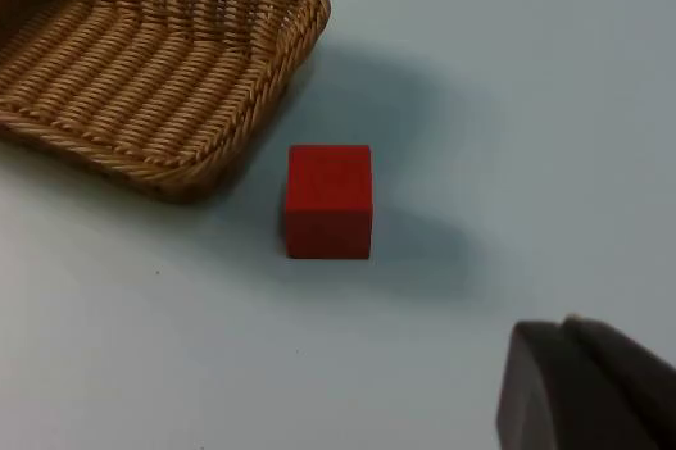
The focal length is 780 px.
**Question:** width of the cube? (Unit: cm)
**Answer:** Looks like 4.8 cm.

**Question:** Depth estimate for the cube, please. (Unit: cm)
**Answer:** 43.9 cm.

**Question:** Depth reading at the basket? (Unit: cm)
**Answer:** Close to 60.0 cm.

